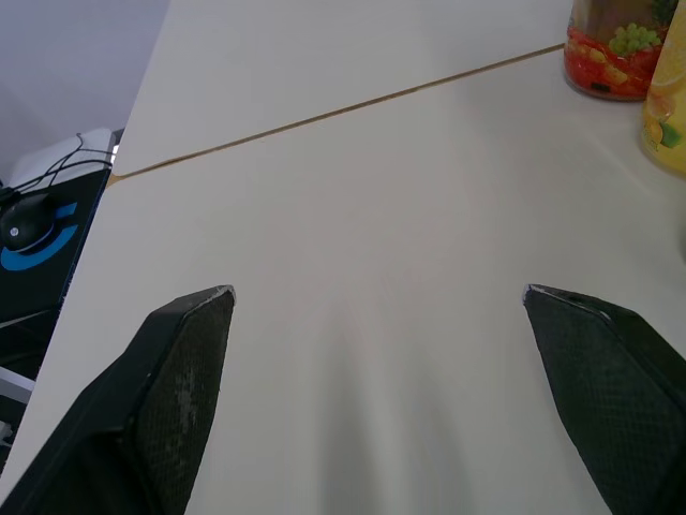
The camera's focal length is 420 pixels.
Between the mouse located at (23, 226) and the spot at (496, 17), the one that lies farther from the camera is the mouse located at (23, 226).
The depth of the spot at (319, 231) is 21 cm.
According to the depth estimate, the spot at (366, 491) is 13 cm from the camera.
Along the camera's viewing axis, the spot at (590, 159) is 20 cm out.
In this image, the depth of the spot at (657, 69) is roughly 17 cm.
